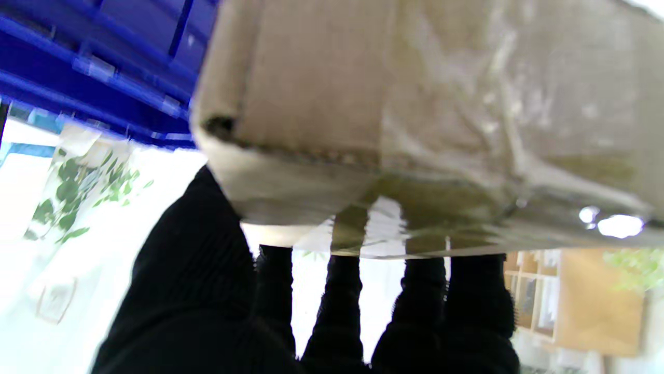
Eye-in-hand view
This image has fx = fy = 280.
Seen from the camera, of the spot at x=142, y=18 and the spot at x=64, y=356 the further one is the spot at x=64, y=356.
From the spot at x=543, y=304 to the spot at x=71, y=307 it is 1155 mm.
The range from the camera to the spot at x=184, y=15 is 184 mm.
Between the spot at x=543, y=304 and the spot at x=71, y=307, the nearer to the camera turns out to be the spot at x=543, y=304.
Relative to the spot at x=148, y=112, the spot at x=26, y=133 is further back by 1283 mm.
